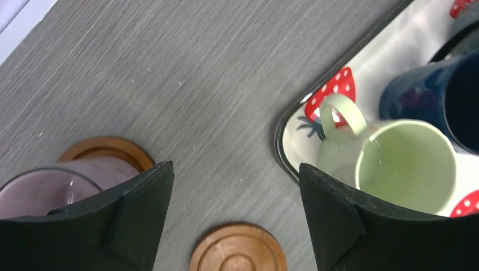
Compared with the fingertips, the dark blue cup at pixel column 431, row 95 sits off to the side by 163 millimetres to the right.
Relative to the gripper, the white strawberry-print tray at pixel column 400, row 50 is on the right.
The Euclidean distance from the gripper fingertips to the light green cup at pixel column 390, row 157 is 190 millimetres.
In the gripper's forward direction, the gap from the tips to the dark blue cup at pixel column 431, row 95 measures 74 millimetres.
